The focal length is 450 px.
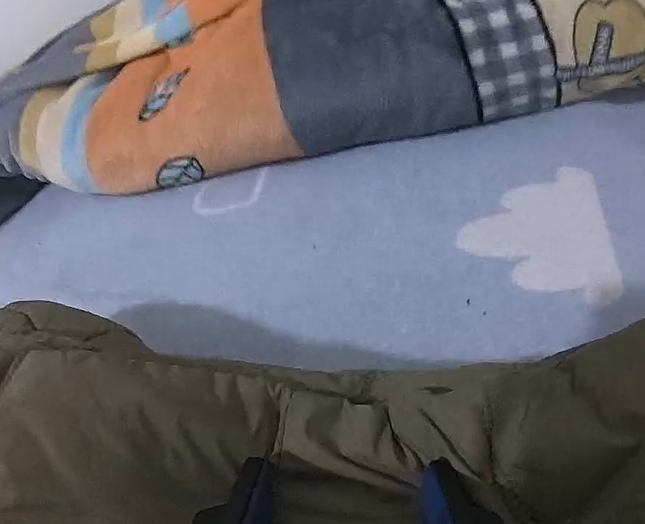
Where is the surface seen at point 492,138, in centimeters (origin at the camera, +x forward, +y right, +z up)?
(27.7, 10.9, 8.5)

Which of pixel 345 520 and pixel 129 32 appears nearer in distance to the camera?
pixel 345 520

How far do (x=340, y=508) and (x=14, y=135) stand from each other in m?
0.427

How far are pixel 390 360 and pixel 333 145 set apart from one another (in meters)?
0.157

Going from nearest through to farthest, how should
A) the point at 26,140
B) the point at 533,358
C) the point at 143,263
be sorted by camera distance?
the point at 533,358 → the point at 143,263 → the point at 26,140

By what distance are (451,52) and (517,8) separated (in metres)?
0.054

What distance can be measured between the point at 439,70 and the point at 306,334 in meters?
0.175

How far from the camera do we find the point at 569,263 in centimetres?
20.7

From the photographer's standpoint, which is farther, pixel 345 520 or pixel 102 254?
pixel 102 254

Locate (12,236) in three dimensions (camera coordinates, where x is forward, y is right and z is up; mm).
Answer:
(418, -341, 46)

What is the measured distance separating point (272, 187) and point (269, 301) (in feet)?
0.309

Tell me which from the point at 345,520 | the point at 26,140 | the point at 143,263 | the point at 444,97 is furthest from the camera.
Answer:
the point at 26,140

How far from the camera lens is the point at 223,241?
0.285 metres

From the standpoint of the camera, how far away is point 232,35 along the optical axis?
296mm

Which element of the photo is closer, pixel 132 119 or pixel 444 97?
pixel 444 97

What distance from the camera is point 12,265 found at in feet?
1.244

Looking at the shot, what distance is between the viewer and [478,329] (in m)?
0.199

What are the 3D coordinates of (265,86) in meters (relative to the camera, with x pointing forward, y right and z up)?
(0.276, -0.037, 0.114)

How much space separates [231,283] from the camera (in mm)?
261

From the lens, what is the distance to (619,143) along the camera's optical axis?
0.246 meters

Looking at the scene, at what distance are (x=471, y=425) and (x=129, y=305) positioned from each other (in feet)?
0.786

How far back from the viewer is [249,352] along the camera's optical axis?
0.745 ft

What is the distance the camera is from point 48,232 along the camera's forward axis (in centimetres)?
38.5
